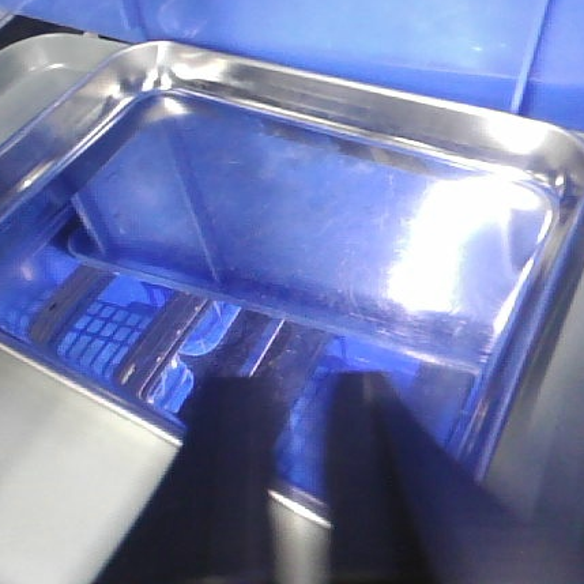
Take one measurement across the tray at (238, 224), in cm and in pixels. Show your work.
Actual size ≈ 24.1 cm
Endpoints: (23, 129), (533, 355)
Size in pixels = √((533 − 23)² + (355 − 129)²) = 558 px
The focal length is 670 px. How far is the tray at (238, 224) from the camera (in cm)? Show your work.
Depth = focal length × actual size ÷ size in pixels = 670 × 24.1 ÷ 558 = 28.9 cm
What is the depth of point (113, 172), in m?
0.334
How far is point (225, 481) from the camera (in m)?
0.080
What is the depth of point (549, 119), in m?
0.290
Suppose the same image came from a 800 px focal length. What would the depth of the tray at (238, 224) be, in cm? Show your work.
Depth = focal length × actual size ÷ size in pixels = 800 × 24.1 ÷ 558 = 34.6 cm
